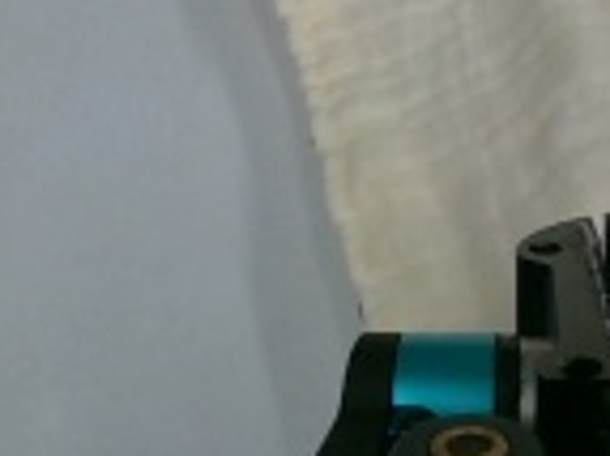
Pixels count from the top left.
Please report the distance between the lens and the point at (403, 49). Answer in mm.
185 mm.
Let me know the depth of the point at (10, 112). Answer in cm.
20.1 cm.
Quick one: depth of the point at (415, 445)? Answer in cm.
7.0 cm.
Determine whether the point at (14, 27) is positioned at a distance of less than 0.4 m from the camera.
Yes.
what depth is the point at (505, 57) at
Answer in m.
0.178 m.
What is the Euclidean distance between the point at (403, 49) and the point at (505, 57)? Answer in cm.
2.1 cm.
